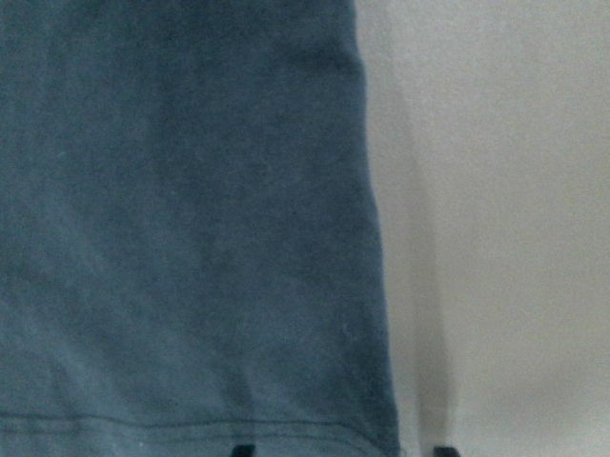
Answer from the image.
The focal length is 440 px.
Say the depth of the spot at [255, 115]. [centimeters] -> 13.3 cm
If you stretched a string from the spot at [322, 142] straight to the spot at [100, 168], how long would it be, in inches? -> 2.9 in
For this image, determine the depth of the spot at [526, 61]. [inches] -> 4.9 in
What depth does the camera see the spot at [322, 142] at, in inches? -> 5.2 in
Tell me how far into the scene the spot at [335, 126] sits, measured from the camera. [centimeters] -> 13.0 cm
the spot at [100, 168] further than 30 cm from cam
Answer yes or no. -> No
